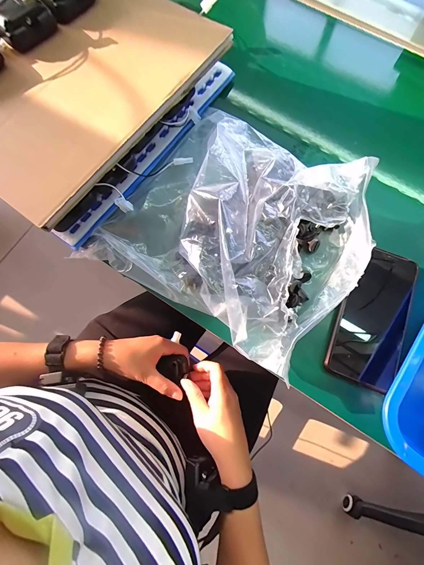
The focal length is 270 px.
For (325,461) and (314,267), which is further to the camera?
(325,461)

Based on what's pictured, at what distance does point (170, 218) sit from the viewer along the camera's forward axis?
334 millimetres

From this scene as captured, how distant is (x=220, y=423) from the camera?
33.7cm

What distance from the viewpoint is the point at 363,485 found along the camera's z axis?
0.926 m

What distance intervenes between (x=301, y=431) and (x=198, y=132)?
1027 mm

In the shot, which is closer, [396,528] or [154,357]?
[154,357]

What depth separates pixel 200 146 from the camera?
349mm

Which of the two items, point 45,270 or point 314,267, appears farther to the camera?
point 45,270

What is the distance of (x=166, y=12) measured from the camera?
1.123 ft

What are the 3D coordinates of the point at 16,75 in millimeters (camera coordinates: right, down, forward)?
(-267, -281, 364)

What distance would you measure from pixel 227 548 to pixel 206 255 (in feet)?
1.105

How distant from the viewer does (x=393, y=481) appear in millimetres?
907

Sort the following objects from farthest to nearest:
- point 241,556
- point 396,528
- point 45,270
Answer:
point 45,270 → point 396,528 → point 241,556

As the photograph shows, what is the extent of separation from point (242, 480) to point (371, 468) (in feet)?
2.982

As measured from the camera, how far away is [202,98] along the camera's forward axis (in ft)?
1.271

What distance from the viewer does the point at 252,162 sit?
33.6cm

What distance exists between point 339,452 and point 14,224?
149.8 cm

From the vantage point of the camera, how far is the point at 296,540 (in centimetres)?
90.3

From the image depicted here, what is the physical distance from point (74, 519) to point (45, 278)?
158.1 cm

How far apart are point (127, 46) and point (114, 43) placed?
18mm

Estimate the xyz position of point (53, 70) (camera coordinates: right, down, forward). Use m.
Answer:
(-0.198, -0.265, 0.334)

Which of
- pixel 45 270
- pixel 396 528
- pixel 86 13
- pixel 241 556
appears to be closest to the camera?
pixel 241 556

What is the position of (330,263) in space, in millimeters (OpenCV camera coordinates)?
(149, -23, 337)
